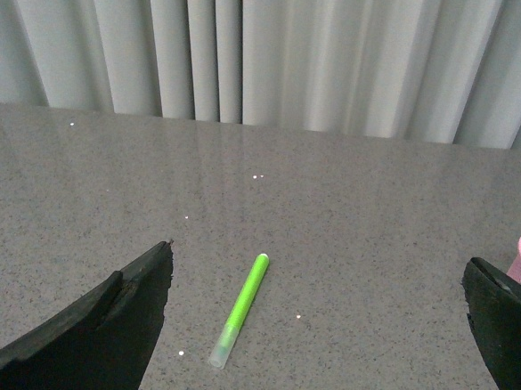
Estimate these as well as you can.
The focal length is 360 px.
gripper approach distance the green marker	14.7 centimetres
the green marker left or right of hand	left
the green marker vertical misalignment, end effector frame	down: 21.5 centimetres
